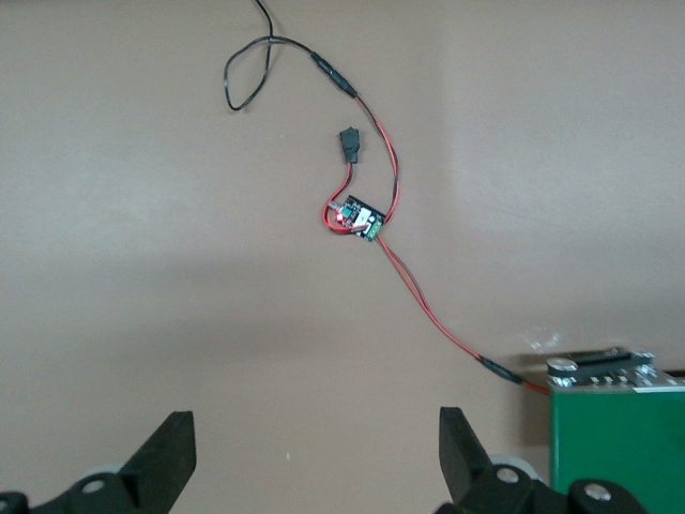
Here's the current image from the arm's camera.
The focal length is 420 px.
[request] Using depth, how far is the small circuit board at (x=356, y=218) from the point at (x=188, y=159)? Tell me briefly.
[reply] The small circuit board at (x=356, y=218) and the point at (x=188, y=159) are 0.209 metres apart.
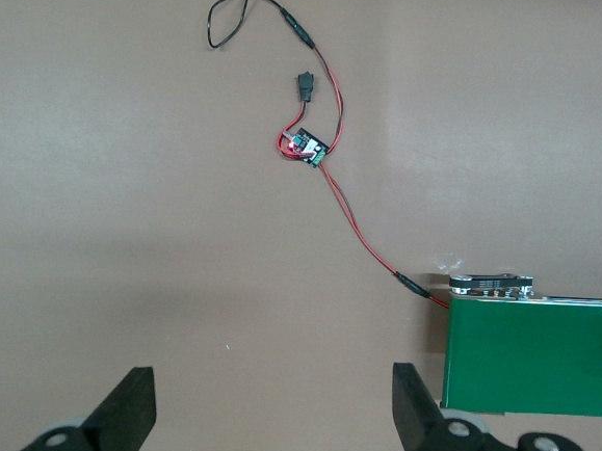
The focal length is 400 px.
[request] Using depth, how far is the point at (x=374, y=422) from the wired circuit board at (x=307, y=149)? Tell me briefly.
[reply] The point at (x=374, y=422) and the wired circuit board at (x=307, y=149) are 0.415 metres apart.
